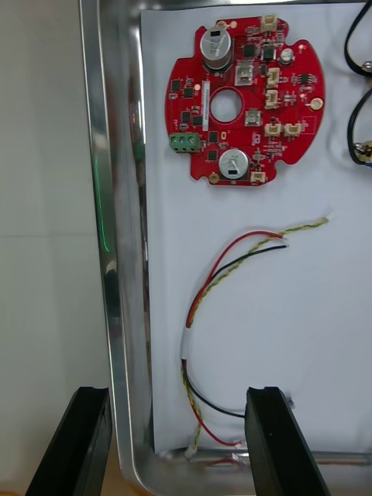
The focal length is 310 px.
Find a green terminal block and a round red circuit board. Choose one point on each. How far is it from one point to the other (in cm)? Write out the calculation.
Green terminal block: pixel (177, 142), depth ≈ 18.2 cm
Round red circuit board: pixel (279, 107), depth ≈ 17.0 cm
Offset across the image ≈ 5.9 cm
Depth offset = 18.2 - 17.0 = 1.2 cm
Straight-line distance = √(offset across the image² + depth offset²) = √(5.9² + 1.2²) = 6.0 cm
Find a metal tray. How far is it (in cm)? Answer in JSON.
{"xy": [111, 39], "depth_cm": 16.3}
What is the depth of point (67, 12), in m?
0.18
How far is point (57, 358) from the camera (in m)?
0.23
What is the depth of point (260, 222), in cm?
19.7
